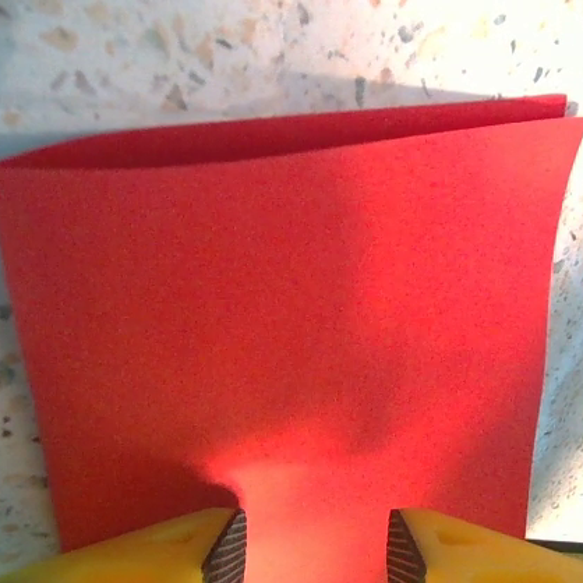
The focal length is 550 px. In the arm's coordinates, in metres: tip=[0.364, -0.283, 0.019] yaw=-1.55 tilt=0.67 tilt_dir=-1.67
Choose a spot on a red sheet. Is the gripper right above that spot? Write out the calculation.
Red sheet: at (282, 317)
Spot straight below the gripper: (294, 513)
Offset right in the picture ≈ -0.001 m
Offset up in the picture ≈ 0.041 m
Picture right, in the arm's axes = (cos(yaw), sin(yaw)) = (cos(-1.55), sin(-1.55)) = (0.021, -1.000)
Picture up, in the arm's axes = (-sin(yaw), cos(yaw)) = (1.000, 0.021)
Move = offset right × picture right + offset up × picture up = -0.001 × (0.021, -1.000) + 0.041 × (1.000, 0.021) = (0.041, 0.002) m
Goal = tip + move = (0.364, -0.283) + (0.041, 0.002) = (0.405, -0.281) m
Length of the move = √(0.041² + 0.002²) = 0.041 m
Lined up (within 0.02 m)? 0.041 ≥ 0.02, so no
